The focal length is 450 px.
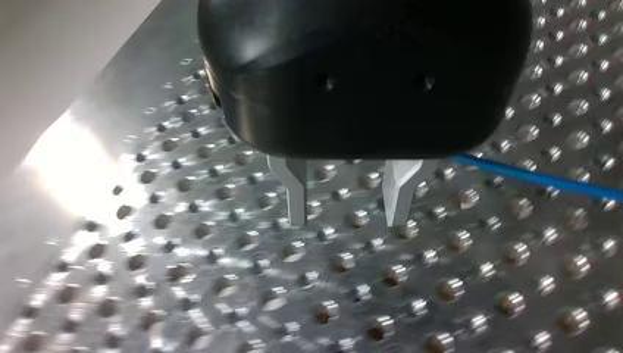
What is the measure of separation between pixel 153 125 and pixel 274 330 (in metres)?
0.13

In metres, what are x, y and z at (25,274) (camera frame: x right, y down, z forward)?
(-0.119, 0.034, 0.184)

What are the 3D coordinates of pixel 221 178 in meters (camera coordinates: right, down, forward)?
(-0.043, -0.005, 0.202)

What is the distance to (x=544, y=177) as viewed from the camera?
6.99 inches

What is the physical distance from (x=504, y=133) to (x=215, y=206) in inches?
5.14

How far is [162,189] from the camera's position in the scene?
0.20 meters

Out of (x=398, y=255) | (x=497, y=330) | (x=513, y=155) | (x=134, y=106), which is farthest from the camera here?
(x=134, y=106)

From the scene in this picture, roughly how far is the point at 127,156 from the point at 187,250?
0.221 ft

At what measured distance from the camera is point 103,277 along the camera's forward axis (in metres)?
0.18

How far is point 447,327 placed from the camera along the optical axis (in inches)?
5.94

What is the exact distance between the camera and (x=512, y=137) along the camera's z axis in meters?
0.20

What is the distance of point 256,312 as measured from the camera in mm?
162

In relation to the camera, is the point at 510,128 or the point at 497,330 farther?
the point at 510,128

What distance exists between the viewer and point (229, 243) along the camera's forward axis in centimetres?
18.0

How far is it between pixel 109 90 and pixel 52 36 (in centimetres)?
9.1

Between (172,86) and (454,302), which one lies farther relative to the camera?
(172,86)

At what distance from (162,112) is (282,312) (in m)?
0.13

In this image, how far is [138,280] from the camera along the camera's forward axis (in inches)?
6.91

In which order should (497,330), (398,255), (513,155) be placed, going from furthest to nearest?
1. (513,155)
2. (398,255)
3. (497,330)

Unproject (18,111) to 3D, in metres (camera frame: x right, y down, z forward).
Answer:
(-0.170, -0.045, 0.254)

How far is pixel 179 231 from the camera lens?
18.7 cm

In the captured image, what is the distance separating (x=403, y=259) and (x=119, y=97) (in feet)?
0.58
